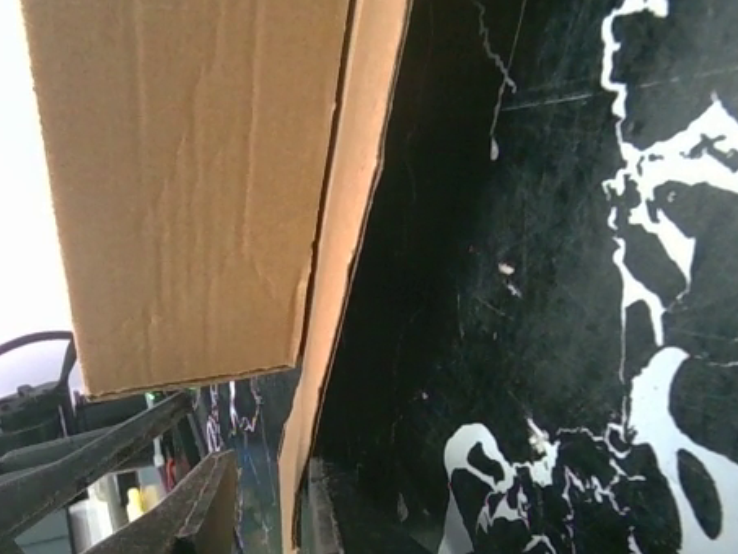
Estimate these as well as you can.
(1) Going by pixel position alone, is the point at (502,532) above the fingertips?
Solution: no
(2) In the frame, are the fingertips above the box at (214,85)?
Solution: no
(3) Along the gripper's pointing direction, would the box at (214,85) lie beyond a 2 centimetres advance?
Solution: yes
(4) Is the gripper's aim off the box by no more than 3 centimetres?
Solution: no
